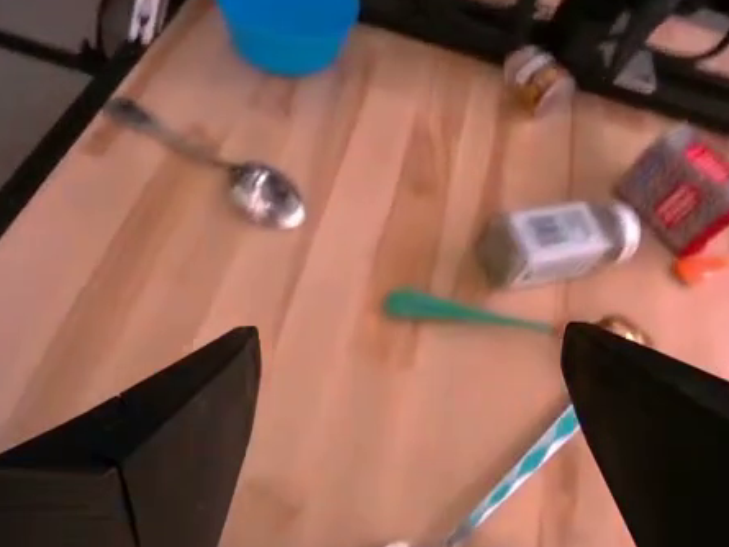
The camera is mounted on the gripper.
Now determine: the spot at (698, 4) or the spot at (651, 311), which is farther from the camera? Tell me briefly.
The spot at (651, 311).
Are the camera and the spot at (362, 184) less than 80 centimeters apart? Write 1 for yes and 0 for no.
1
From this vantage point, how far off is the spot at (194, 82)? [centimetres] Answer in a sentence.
The camera is 43.6 centimeters from the spot at (194, 82).
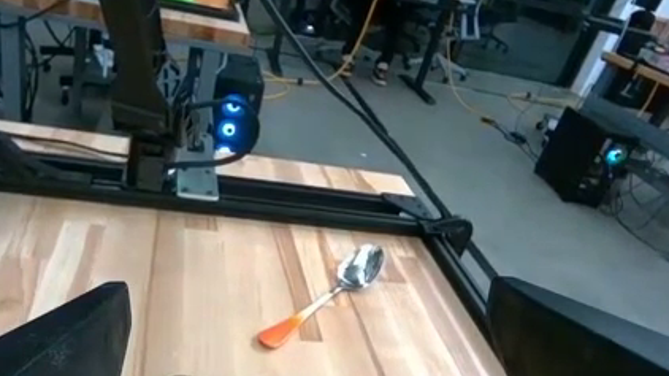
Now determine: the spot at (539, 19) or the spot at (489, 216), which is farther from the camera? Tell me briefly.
The spot at (539, 19).
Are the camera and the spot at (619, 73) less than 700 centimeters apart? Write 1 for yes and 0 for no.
1
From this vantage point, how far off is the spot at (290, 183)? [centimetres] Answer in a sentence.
The camera is 75.0 centimeters from the spot at (290, 183).
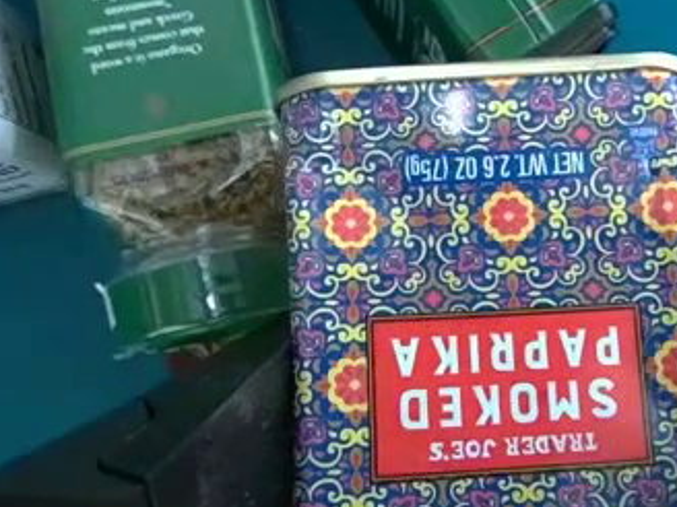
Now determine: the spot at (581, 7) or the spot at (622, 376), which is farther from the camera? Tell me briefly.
The spot at (581, 7).
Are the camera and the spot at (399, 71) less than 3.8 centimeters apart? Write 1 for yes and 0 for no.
0
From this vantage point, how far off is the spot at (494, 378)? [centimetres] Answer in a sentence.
The camera is 8.4 centimeters from the spot at (494, 378).
